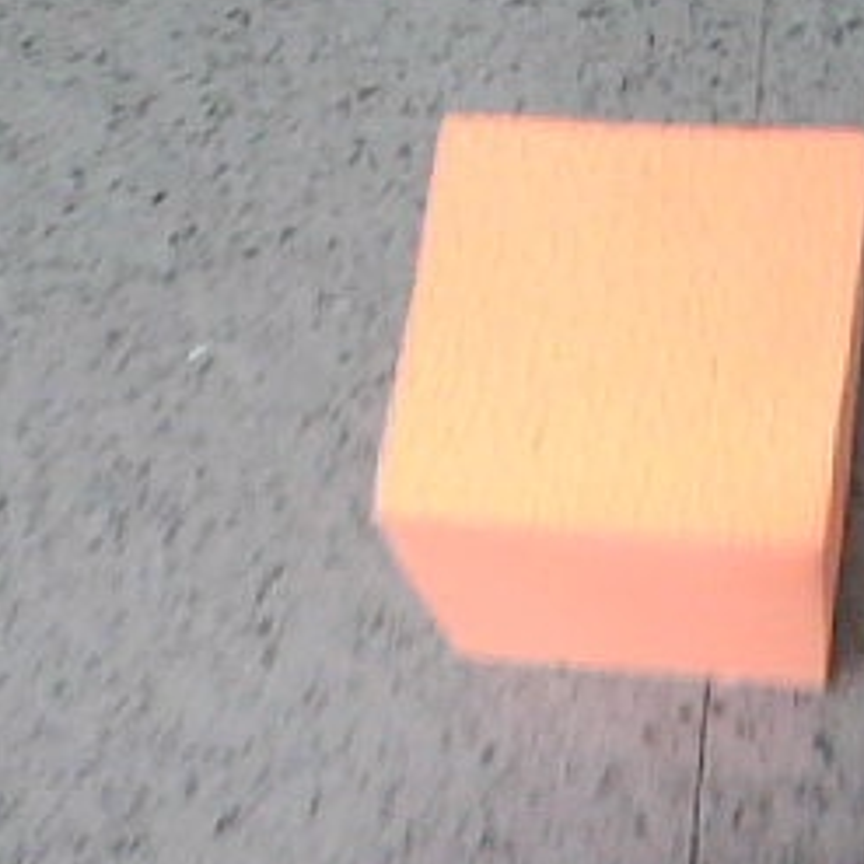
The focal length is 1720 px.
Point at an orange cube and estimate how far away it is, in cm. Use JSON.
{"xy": [634, 393], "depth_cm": 22.7}
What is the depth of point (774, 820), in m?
0.269
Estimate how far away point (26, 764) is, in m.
0.289
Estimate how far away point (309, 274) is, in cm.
31.2
